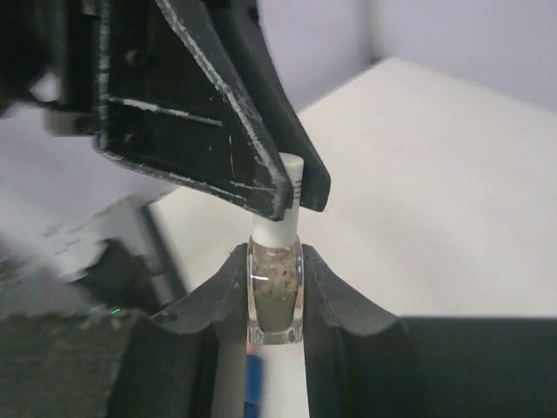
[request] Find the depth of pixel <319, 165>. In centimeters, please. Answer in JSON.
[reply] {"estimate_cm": 12.0}
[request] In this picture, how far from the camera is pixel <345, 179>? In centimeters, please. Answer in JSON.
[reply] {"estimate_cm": 64.7}
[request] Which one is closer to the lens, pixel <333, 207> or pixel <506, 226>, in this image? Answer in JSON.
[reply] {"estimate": "pixel <506, 226>"}
